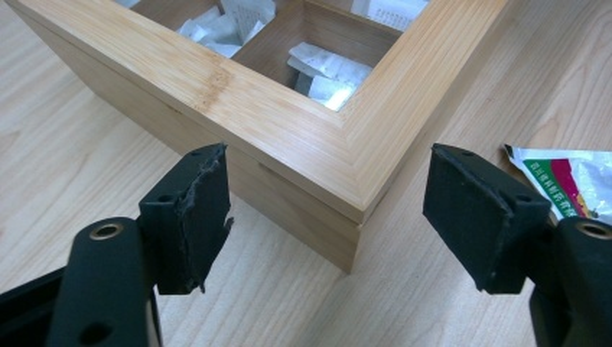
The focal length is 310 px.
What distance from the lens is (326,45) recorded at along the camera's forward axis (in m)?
0.154

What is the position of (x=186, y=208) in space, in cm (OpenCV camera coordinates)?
(-2.8, 0.9, 7.5)

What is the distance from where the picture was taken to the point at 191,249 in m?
0.077

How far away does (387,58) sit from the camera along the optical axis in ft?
0.350

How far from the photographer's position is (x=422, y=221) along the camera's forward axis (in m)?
0.169

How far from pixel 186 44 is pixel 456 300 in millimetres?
165

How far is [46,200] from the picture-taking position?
0.195 m

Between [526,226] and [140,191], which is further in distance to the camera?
[140,191]

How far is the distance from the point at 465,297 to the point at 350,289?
5.5 cm

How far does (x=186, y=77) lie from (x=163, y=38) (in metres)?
0.026

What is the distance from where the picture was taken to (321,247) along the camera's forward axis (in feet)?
0.488

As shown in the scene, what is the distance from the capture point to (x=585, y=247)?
57 mm

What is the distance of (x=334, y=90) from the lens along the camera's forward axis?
0.144m

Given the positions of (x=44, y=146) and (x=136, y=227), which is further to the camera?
(x=44, y=146)

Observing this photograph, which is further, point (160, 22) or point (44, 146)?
point (44, 146)

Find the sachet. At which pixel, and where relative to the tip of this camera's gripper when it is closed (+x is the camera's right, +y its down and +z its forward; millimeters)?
[569, 180], offset (120, -3, 41)

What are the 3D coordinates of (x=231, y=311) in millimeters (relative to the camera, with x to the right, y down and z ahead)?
(-36, 69, 155)

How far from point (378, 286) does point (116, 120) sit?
206mm
